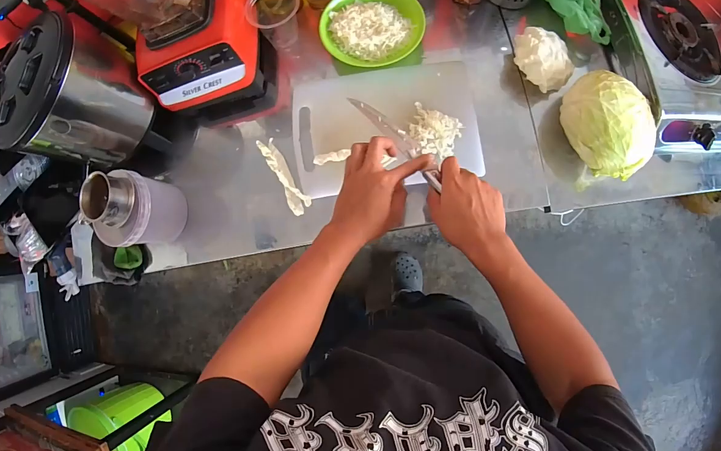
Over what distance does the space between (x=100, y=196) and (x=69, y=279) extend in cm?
51.3

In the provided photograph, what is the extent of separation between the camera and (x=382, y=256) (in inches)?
53.50

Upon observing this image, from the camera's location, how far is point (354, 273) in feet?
4.431

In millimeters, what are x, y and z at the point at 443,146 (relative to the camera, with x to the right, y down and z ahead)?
(131, -128, 584)

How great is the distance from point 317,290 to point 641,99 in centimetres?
57.4

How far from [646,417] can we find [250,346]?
182.6 cm

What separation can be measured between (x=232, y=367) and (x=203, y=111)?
545 mm

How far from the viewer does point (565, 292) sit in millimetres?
1313

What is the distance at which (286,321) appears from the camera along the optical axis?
0.389 m

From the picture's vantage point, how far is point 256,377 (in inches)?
13.52

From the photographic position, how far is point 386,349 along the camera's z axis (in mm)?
418

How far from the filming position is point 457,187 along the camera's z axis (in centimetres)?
46.7

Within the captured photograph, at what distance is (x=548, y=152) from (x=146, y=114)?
0.719 metres

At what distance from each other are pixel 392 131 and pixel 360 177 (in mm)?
109

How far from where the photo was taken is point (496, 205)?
0.468m

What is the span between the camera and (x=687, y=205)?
1.205m

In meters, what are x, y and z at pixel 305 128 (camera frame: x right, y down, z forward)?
(-0.095, -0.168, 0.628)

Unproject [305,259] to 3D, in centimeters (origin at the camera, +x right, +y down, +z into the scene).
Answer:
(-6.6, 4.1, 44.9)
